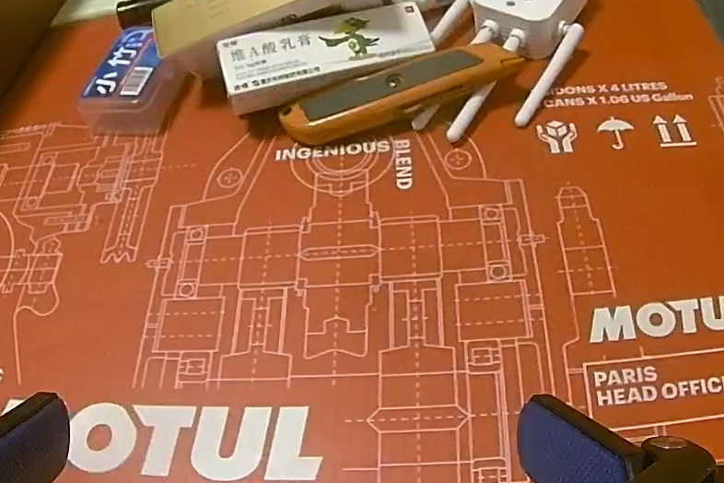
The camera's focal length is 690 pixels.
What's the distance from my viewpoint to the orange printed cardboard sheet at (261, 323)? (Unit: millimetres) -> The depth is 343 mm.
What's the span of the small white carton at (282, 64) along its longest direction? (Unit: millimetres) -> Maybe 128 mm.
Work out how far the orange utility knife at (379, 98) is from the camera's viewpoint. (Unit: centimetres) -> It's about 39.0 cm away.
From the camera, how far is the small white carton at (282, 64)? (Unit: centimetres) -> Maybe 39.7 cm.
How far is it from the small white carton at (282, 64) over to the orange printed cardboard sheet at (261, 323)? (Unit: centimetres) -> approx 15.4 cm
